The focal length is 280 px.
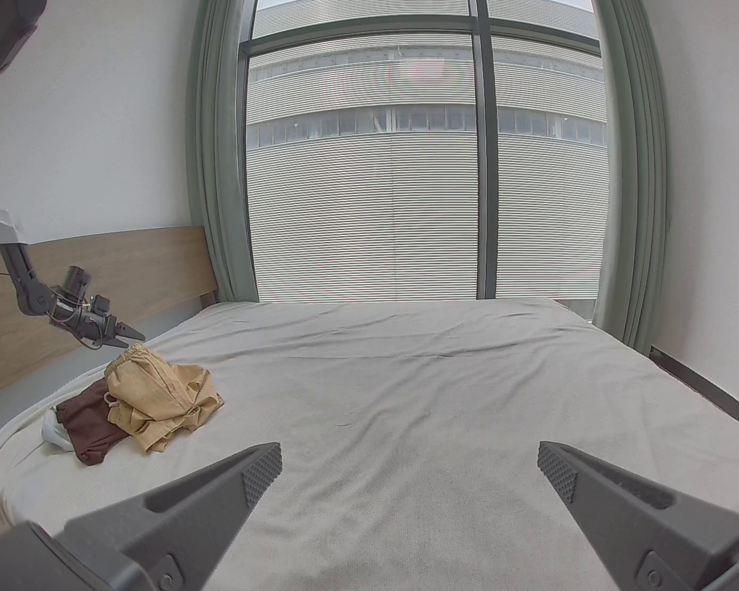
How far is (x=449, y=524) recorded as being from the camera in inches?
11.49

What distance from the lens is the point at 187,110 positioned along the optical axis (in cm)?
136.4

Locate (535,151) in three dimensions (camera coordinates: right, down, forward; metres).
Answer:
(0.883, -0.805, 1.244)

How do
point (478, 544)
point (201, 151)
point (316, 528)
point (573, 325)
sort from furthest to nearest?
point (201, 151) > point (573, 325) > point (316, 528) > point (478, 544)

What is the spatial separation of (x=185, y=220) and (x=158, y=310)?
1.998 ft

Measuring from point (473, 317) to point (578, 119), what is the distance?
4.380ft

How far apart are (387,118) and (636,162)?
1436 millimetres

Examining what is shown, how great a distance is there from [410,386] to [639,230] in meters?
1.57

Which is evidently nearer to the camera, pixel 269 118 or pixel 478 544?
pixel 478 544

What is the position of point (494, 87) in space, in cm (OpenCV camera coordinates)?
(62.5, -112.4, 116.7)

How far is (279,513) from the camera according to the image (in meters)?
0.34

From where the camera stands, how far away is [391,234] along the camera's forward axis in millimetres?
1565

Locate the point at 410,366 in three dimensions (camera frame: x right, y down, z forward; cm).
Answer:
(11.4, 20.1, 75.6)

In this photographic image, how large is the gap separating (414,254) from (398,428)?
3.912 ft

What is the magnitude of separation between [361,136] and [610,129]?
4.664ft

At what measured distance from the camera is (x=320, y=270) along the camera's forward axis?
165.6 centimetres

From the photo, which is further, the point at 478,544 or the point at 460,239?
the point at 460,239

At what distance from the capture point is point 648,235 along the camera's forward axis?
1053 mm

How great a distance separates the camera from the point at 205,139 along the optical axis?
4.496 feet

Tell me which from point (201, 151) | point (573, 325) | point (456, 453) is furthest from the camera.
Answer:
point (201, 151)

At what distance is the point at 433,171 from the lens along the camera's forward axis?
1.46 metres

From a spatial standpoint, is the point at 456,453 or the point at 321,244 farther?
the point at 321,244

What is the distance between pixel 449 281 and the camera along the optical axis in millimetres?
1582
